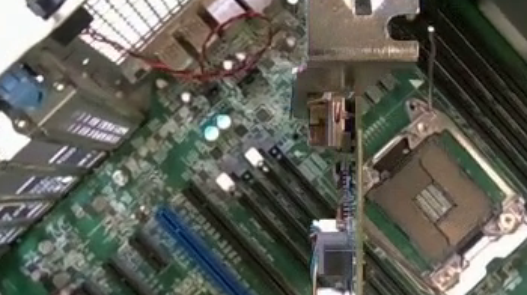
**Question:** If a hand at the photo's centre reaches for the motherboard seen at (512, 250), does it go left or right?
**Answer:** right

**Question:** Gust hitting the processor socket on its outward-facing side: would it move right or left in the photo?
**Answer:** left

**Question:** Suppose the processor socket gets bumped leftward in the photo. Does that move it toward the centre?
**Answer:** yes

